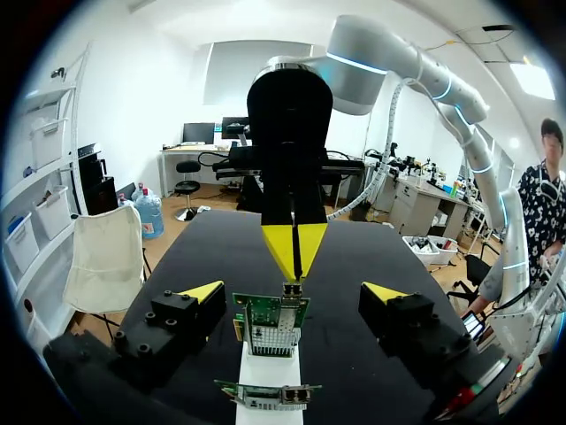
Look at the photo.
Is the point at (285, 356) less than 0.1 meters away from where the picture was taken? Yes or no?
no
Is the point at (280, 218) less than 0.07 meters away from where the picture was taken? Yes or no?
no
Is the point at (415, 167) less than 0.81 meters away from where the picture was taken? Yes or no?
no
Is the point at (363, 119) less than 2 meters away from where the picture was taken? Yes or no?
no
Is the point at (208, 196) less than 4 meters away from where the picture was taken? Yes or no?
yes
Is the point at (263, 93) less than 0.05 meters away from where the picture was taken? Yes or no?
no
